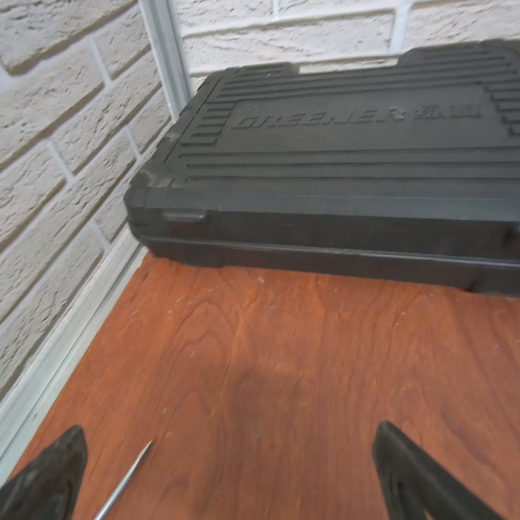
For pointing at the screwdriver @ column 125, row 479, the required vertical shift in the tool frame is down.
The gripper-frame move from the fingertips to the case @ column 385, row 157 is 11.2 centimetres right, 5.9 centimetres up and 16.4 centimetres forward.
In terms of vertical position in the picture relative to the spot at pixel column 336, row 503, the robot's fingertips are further up.
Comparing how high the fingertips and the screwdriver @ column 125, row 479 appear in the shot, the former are higher.
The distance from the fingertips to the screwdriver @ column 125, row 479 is 13.5 centimetres.
